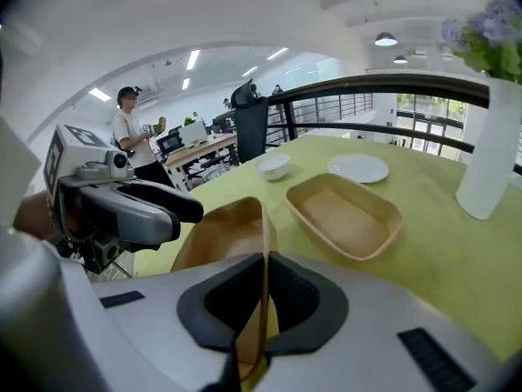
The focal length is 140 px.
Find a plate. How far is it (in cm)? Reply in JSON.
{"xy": [358, 167], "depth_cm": 29.7}
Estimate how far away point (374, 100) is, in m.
3.77
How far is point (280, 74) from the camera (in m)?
4.10
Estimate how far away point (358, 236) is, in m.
0.17
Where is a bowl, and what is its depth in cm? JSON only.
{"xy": [273, 165], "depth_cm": 35.2}
